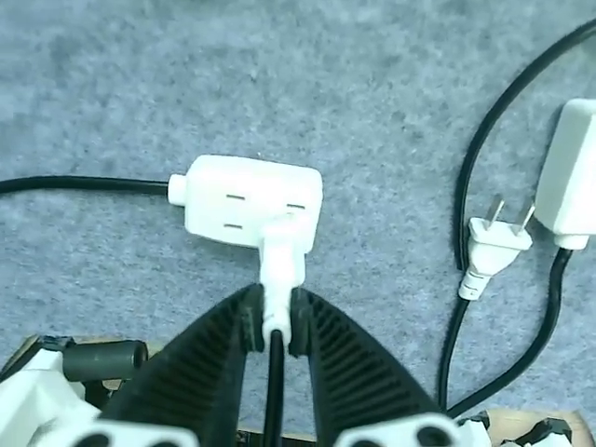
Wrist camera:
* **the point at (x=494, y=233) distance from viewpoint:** 173 mm
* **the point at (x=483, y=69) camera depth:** 151 mm
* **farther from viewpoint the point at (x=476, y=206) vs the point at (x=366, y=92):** The point at (x=476, y=206)
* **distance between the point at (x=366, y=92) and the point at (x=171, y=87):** 70 mm
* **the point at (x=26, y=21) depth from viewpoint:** 138 mm
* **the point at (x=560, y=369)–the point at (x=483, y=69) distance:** 168 mm
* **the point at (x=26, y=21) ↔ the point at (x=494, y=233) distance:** 187 mm
